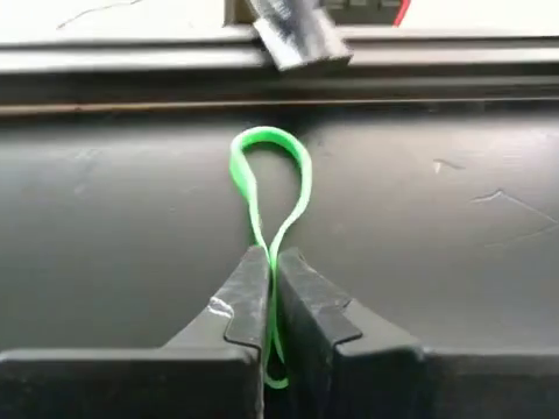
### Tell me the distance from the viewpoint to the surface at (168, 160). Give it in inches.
~5.2 in

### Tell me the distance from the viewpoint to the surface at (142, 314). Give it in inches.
~4.3 in

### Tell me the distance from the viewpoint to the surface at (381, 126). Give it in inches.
~5.8 in

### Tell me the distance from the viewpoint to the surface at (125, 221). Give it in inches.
~4.7 in

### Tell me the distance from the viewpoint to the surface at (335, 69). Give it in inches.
~5.4 in

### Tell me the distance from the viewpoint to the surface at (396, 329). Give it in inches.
~2.6 in

